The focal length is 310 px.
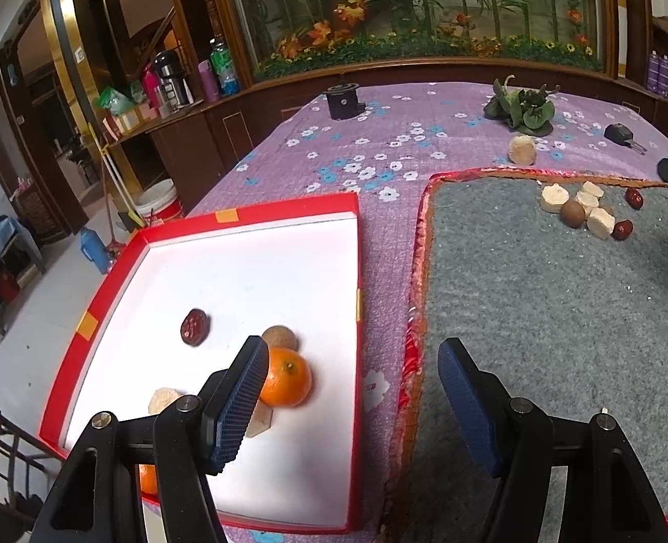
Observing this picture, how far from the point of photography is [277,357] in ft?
0.545

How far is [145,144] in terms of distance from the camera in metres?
1.796

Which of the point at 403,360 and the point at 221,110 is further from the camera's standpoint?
the point at 221,110

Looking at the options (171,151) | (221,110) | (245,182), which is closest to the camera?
(245,182)

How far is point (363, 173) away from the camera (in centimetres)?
38.1

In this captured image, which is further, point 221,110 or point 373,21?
point 221,110

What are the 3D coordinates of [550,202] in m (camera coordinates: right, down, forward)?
(0.207, -0.066, 0.246)

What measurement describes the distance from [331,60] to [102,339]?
4.716 feet

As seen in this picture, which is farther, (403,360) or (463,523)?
(403,360)

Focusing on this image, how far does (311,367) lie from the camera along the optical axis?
0.192 m

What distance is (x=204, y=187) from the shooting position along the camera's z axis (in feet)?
5.429

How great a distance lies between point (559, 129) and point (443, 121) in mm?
214

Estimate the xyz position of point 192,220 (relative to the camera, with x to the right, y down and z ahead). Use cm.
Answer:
(-15.5, -5.5, 31.7)

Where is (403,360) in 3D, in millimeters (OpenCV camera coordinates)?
(43, 56, 189)

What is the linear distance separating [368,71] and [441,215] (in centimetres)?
123.3

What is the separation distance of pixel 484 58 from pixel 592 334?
1.408 m

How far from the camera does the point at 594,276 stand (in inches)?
7.47

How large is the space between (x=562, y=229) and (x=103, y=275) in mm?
2505

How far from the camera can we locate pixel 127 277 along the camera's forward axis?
0.299 meters

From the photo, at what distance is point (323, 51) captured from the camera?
1.197m

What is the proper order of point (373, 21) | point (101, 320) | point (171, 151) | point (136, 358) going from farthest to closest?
point (171, 151) → point (373, 21) → point (101, 320) → point (136, 358)

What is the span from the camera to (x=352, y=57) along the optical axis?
1.198 meters

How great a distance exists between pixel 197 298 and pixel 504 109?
1.624 feet
